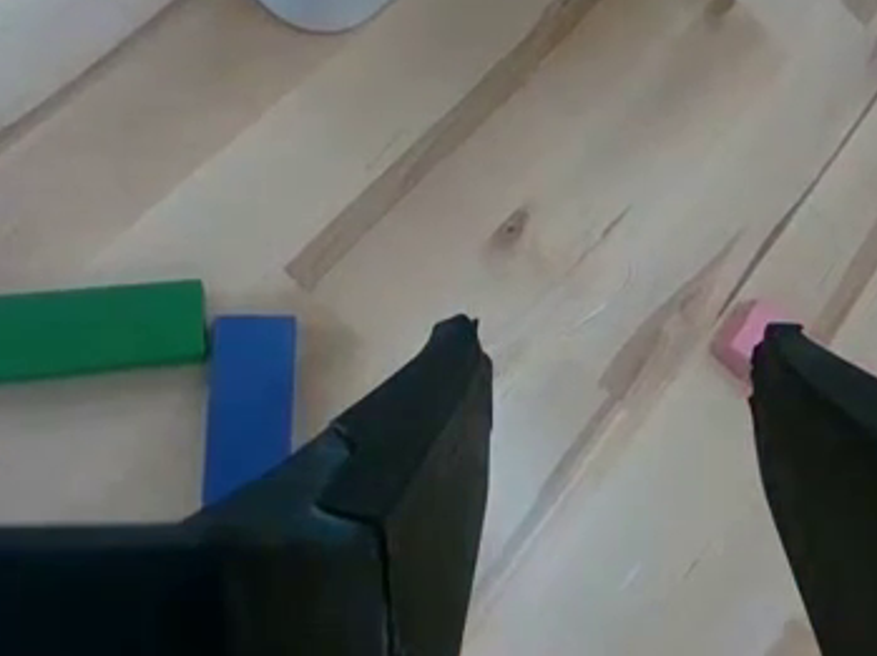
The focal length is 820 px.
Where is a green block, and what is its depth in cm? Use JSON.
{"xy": [104, 330], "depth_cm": 23.9}
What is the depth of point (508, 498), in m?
0.28
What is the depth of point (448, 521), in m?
0.08
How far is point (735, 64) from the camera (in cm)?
35.5
